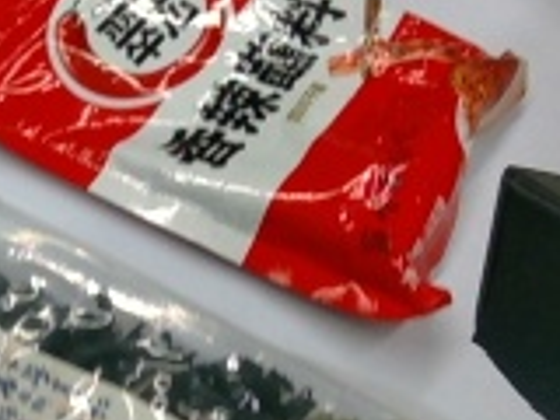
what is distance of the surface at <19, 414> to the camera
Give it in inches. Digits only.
7.3
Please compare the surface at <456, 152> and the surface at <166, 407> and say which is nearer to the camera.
surface at <166, 407>
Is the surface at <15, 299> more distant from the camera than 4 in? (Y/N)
Y.
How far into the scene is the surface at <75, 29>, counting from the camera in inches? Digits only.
11.3
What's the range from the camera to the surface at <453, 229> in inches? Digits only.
10.5
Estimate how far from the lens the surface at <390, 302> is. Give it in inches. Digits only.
9.4
